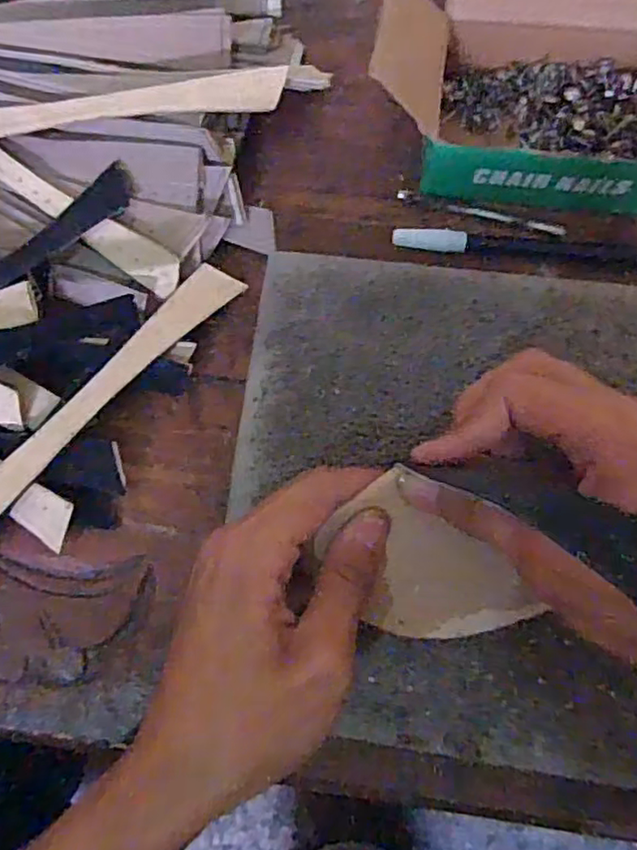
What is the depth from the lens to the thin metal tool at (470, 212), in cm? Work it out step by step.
Opposite edges: (395, 194), (566, 234)
Actual span parallel to the image plane ≈ 9.1 cm
Apparent span = √((566 − 395)² + (234 − 194)²) = 176 px
Focal length ≈ 640 px
Depth = focal length × actual span ÷ apparent span = 640 × 9.1 ÷ 176 = 33.1 cm
